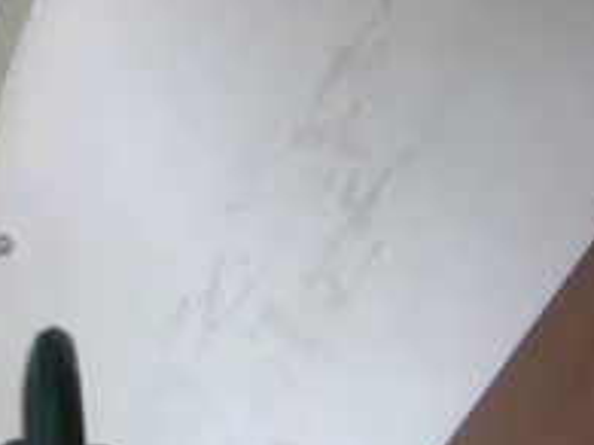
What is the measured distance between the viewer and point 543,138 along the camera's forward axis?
61.0 cm

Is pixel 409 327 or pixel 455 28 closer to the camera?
pixel 455 28

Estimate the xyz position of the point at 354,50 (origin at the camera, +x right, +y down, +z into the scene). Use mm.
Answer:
(31, -98, 573)

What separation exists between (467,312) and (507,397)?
0.058m

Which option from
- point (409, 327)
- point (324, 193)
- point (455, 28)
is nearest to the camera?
point (455, 28)

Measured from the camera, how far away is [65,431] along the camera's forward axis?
87mm

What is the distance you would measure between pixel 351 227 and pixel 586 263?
0.138m

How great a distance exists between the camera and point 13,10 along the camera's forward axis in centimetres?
55.0

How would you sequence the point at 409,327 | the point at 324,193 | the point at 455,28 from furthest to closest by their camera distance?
the point at 409,327, the point at 324,193, the point at 455,28

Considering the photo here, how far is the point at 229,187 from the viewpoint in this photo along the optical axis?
61.1cm

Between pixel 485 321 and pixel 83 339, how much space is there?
0.842 ft

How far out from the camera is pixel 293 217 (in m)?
0.624

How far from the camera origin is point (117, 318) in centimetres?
65.1

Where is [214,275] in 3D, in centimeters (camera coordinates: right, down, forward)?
(-5.4, 3.4, 64.1)

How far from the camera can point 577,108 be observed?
1.973ft

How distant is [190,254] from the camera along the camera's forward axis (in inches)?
24.89

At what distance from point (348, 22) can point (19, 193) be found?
22.3 cm

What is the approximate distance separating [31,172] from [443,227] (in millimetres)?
252

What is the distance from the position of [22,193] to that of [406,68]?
0.790 ft

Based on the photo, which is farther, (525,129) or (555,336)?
(555,336)

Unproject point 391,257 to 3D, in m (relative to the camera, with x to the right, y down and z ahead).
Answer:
(0.054, 0.020, 0.644)

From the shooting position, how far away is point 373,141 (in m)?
0.603
